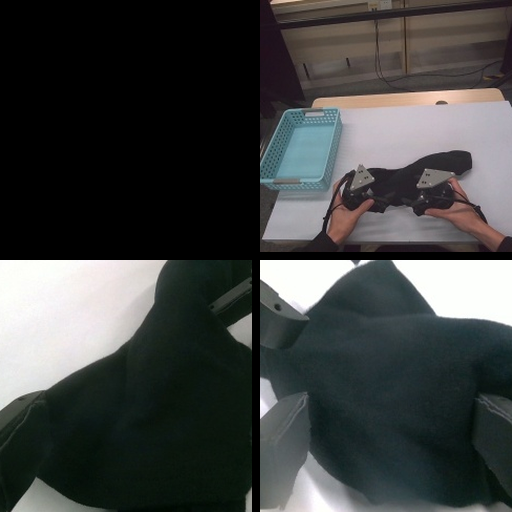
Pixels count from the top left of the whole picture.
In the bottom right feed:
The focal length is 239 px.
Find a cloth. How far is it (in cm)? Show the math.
Location: (401, 396)
Edge pixels: (381, 501), (468, 319)
Span in the image = √((468 − 381)² + (501 − 319)²) = 202 px
Real span ≈ 7.7 cm
Depth = focal length × real span ÷ span in the image = 239 × 7.7 ÷ 202 = 9.1 cm
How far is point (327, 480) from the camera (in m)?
0.106
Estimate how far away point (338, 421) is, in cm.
10.0
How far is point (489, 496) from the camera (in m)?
0.096
